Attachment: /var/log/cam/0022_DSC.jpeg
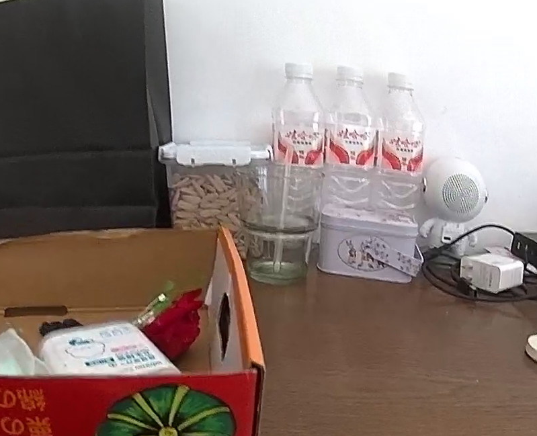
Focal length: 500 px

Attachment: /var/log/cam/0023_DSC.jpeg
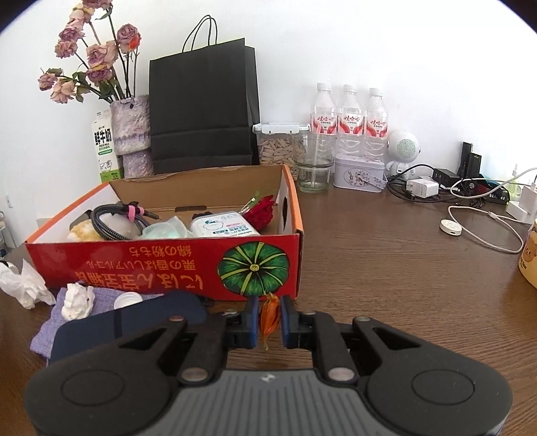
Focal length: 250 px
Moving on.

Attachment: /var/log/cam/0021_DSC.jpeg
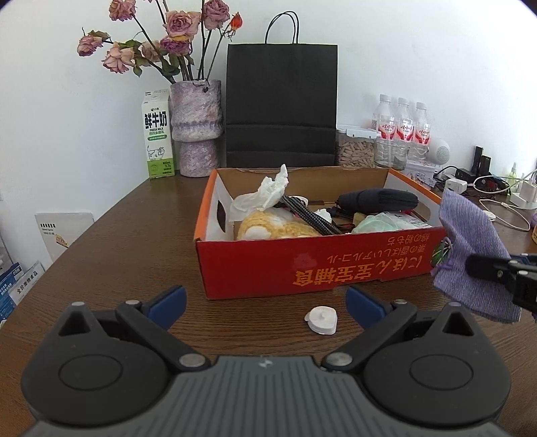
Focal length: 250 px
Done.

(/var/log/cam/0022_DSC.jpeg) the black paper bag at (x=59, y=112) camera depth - 0.517m
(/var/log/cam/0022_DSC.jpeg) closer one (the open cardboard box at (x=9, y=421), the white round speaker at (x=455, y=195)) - The open cardboard box
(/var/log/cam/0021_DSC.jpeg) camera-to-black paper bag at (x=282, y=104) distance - 0.516m
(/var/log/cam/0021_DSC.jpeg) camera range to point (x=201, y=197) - 0.485m
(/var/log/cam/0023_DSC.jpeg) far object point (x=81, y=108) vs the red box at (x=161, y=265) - Point (x=81, y=108)
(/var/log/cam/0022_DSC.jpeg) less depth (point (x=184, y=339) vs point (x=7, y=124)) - Point (x=184, y=339)
